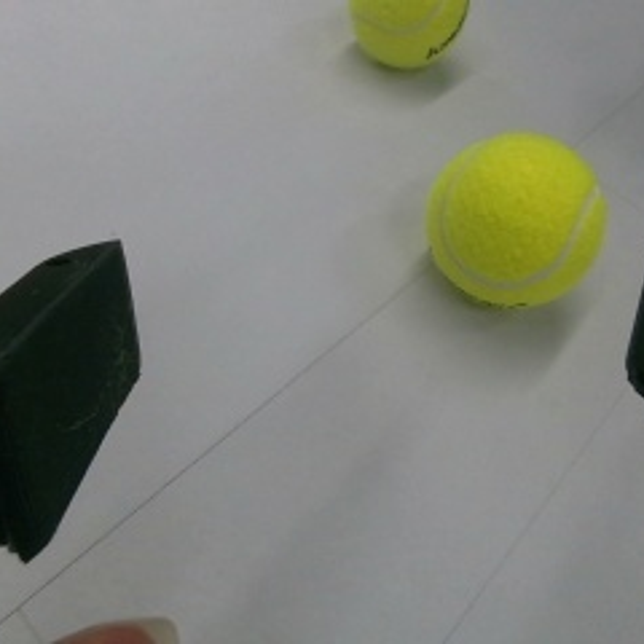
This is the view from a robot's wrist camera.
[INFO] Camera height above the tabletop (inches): 7.1
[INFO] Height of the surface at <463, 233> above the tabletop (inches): 1.6
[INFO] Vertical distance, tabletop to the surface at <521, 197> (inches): 2.2
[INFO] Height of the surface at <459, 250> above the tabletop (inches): 1.3
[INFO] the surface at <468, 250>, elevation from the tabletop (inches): 1.4
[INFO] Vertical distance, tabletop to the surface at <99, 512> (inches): 0.0
